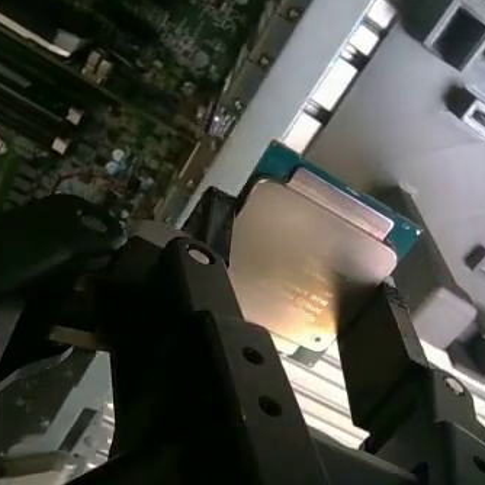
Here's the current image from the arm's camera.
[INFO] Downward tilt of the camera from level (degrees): 65
